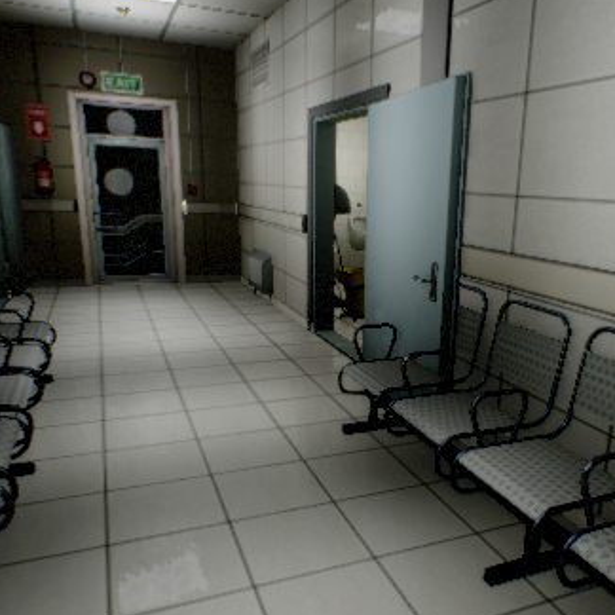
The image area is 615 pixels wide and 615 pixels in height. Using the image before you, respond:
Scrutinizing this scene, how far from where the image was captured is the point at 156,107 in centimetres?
910

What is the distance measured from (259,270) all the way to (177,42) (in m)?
3.44

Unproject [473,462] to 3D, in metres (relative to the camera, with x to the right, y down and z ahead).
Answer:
(0.66, 0.61, 2.29)

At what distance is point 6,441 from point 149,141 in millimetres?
7246

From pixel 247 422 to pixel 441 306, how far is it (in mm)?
1480

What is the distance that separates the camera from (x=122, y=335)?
6273mm

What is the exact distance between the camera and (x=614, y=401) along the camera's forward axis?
2284mm

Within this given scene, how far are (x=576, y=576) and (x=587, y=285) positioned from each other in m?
1.21

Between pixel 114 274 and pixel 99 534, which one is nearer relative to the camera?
pixel 99 534

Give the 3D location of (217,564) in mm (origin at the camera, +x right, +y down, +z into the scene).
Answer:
(-350, 1040, 2448)

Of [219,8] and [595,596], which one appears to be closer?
[595,596]

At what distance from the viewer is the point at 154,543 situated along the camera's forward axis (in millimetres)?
2618

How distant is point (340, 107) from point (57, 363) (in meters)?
3.15

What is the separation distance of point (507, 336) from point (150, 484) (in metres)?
1.96

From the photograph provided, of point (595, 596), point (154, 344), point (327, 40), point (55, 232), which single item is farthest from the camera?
point (55, 232)

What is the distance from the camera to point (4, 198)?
26.1 ft

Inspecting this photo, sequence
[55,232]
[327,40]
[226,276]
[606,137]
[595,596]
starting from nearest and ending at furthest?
1. [595,596]
2. [606,137]
3. [327,40]
4. [55,232]
5. [226,276]

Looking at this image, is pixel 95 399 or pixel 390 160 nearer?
pixel 390 160

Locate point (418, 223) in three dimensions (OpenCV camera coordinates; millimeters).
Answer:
(686, -501, 3646)

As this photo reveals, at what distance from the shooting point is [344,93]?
5.20m

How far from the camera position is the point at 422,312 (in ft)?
11.9

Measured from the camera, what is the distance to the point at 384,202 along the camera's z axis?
13.9 feet

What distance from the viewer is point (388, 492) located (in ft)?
9.78
